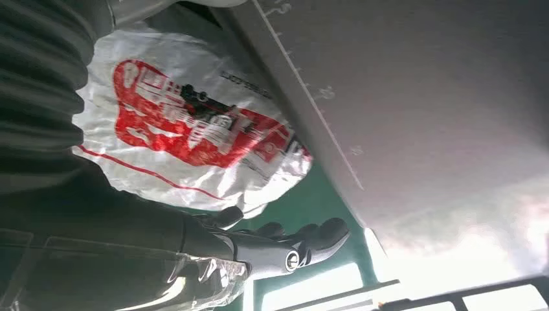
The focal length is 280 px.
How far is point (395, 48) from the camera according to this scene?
13.3cm

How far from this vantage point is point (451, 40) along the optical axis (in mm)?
129

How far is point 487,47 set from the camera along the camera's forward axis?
13.1 cm

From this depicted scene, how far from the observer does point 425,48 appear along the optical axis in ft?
0.433

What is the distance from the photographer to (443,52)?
133 millimetres

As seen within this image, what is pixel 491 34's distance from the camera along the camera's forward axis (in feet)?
0.417

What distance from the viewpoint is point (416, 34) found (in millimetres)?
128

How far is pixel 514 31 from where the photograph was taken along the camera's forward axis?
0.413 ft
